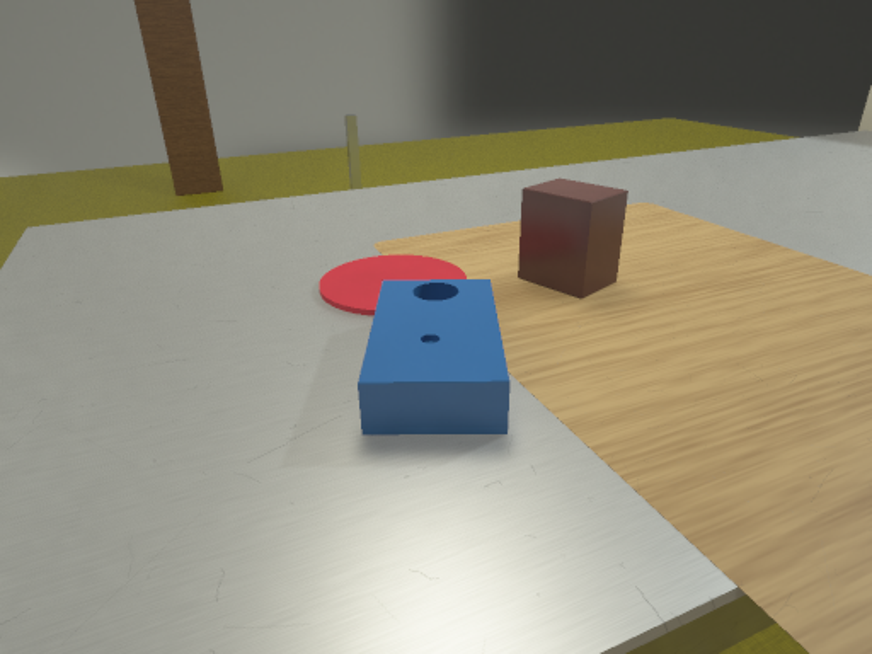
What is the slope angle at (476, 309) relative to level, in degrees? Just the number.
0
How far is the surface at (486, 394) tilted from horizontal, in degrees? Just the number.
90
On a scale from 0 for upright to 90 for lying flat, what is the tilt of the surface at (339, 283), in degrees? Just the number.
90
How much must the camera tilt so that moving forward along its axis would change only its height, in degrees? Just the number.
63
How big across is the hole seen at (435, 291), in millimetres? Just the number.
26
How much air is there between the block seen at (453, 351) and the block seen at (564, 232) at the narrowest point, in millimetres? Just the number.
64
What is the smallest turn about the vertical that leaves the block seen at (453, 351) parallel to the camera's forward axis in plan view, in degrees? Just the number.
1
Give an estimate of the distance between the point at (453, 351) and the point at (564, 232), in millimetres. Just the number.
148
